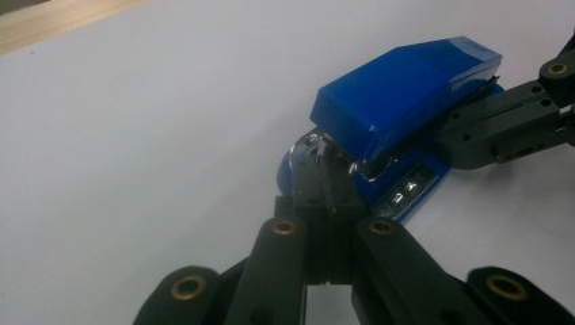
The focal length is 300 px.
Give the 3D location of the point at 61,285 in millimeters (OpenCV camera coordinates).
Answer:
(-86, 46, 111)

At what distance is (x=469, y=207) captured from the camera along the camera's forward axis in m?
0.13

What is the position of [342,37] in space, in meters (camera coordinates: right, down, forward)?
(0.038, -0.088, 0.205)

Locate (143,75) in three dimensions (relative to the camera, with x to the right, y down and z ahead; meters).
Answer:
(-0.088, -0.053, 0.178)

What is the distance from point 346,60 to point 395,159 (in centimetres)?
9.9

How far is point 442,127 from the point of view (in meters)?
0.12

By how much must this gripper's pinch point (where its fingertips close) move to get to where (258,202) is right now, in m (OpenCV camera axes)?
(-0.023, 0.010, 0.018)

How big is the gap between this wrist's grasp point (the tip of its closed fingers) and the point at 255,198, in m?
0.03

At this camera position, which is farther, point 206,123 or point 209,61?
point 209,61

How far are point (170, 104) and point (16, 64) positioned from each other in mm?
105

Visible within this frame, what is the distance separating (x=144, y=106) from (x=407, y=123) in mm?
139

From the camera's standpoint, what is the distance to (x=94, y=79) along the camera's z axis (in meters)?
0.17

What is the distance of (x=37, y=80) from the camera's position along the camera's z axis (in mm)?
172

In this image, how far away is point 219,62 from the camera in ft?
0.61

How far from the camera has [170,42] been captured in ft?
0.65

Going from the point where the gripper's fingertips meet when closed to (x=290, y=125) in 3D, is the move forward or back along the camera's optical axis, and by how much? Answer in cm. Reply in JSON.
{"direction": "forward", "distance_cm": 4.5}

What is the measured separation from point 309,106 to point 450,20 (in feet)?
0.47

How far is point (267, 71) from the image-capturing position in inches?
7.21

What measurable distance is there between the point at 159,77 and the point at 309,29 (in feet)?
0.35

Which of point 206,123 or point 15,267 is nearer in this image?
point 15,267

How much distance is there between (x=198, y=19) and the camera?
0.21 meters

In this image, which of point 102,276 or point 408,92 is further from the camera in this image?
point 102,276

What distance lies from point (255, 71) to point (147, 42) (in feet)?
0.26

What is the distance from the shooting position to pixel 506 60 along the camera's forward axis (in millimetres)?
195

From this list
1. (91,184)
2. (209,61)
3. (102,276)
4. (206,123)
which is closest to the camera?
(102,276)

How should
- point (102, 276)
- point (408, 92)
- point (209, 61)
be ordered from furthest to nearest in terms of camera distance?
point (209, 61) > point (102, 276) > point (408, 92)

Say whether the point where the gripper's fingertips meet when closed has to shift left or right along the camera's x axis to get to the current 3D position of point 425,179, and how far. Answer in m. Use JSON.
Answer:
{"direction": "right", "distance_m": 0.048}
